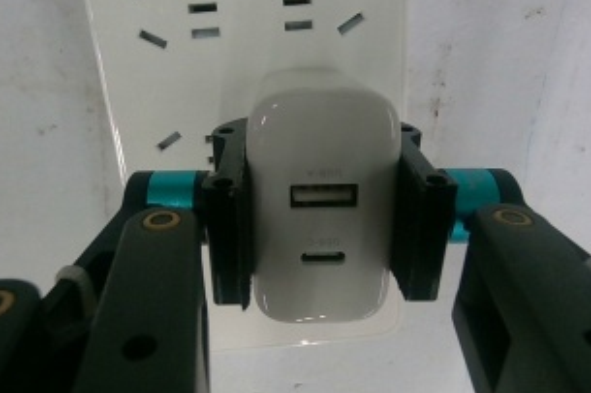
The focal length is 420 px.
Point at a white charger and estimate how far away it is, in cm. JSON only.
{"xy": [322, 144], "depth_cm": 7.7}
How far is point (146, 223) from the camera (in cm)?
6.9
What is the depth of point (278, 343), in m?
0.147
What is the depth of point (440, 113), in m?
0.155
